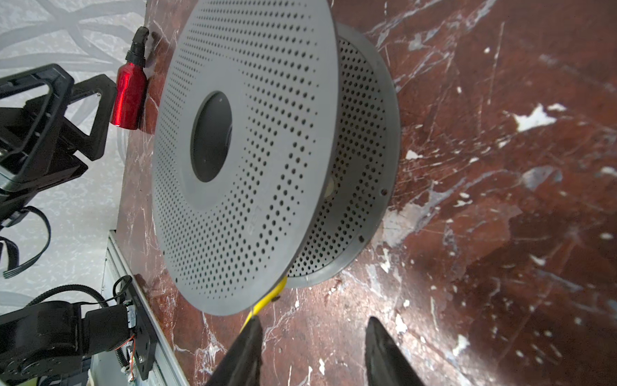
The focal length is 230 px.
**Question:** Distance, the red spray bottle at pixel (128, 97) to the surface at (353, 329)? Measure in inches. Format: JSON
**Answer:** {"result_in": 22.0}

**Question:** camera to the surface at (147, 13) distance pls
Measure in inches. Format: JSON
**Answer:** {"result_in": 20.4}

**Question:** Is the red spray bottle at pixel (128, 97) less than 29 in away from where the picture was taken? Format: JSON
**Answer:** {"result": true}

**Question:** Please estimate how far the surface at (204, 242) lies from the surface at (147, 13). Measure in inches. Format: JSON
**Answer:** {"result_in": 24.4}

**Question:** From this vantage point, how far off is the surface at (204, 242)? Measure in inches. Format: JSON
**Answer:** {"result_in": 5.6}

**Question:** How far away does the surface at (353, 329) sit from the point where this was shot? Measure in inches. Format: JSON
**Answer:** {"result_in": 5.8}

